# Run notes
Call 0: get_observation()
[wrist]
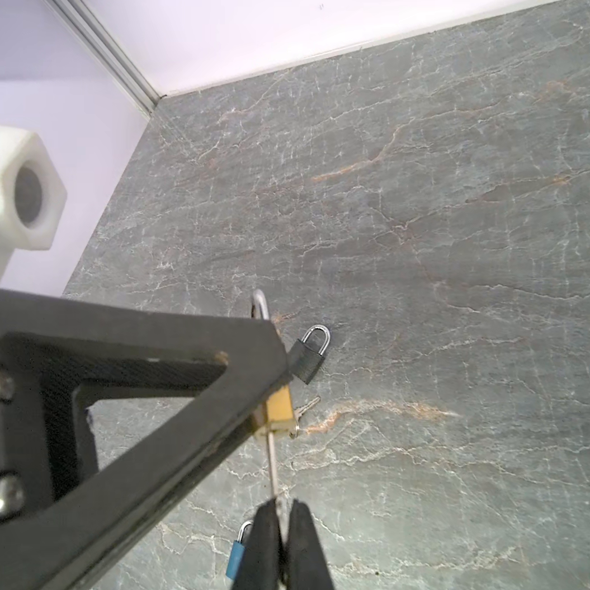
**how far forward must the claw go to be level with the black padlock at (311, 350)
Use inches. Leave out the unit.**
9.1

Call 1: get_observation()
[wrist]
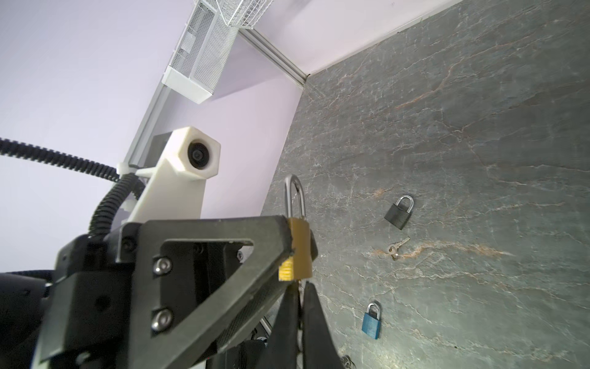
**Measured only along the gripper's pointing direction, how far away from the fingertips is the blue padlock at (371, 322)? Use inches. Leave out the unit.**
4.9

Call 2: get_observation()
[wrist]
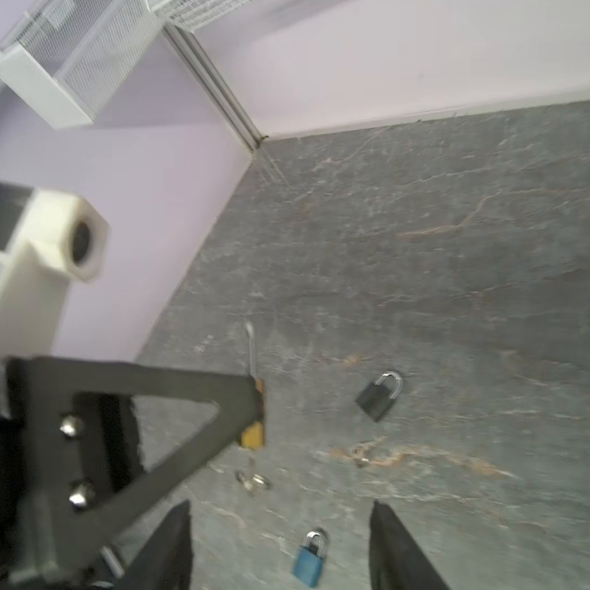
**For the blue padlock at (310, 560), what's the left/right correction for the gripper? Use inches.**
right: 1.3

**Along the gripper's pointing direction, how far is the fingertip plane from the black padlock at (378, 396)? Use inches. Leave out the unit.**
10.0

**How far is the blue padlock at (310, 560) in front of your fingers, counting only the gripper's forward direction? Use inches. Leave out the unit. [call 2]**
6.2

